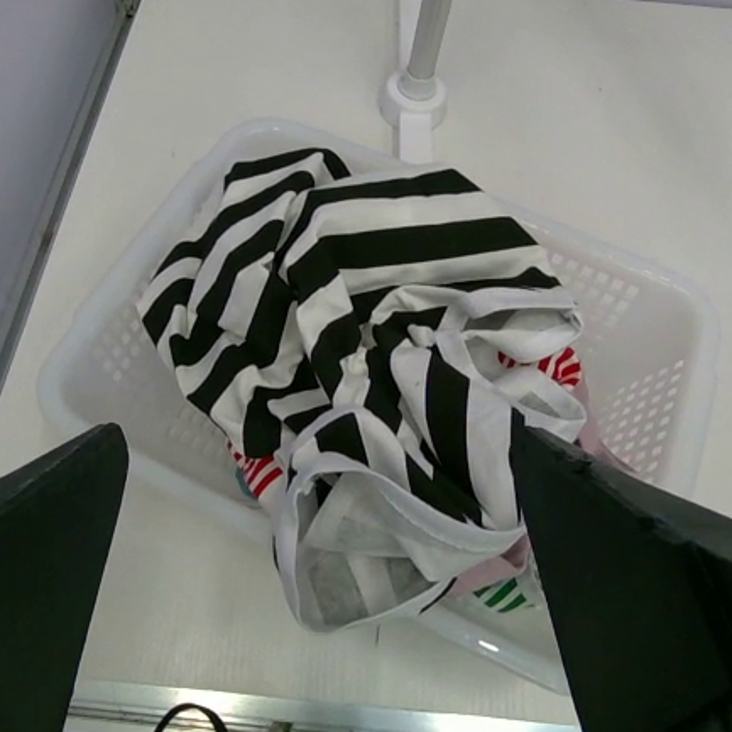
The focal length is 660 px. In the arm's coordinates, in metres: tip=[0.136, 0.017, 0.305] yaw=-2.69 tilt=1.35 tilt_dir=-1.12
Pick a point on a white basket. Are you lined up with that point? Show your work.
White basket: at (648, 345)
Spot straight below the gripper: (318, 561)
Offset right in the picture ≈ 0.209 m
Offset up in the picture ≈ 0.150 m
Picture right, in the arm's axes = (cos(yaw), sin(yaw)) = (cos(-2.69), sin(-2.69)) = (-0.900, -0.436)
Picture up, in the arm's axes = (-sin(yaw), cos(yaw)) = (0.436, -0.900)
Move = offset right * picture right + offset up * picture up = 0.209 * (-0.900, -0.436) + 0.150 * (0.436, -0.900) = (-0.123, -0.226) m
New position = tip + move = (0.136, 0.017) + (-0.123, -0.226) = (0.013, -0.209) m
Distance to move = sqrt((-0.123)^2 + (-0.226)^2) = 0.257 m
Lined up (within 0.02 m)? 0.257 >= 0.02, so no
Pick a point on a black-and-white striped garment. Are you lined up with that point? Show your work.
Black-and-white striped garment: at (333, 313)
Spot straight below the gripper: (318, 561)
Offset right in the picture ≈ 0.005 m
Offset up in the picture ≈ 0.118 m
Picture right, in the arm's axes = (cos(yaw), sin(yaw)) = (cos(-2.69), sin(-2.69)) = (-0.900, -0.436)
Picture up, in the arm's axes = (-sin(yaw), cos(yaw)) = (0.436, -0.900)
Move = offset right * picture right + offset up * picture up = 0.005 * (-0.900, -0.436) + 0.118 * (0.436, -0.900) = (0.047, -0.108) m
New position = tip + move = (0.136, 0.017) + (0.047, -0.108) = (0.183, -0.091) m
Distance to move = sqrt(0.047^2 + (-0.108)^2) = 0.118 m
Lined up (within 0.02 m)? 0.118 >= 0.02, so no
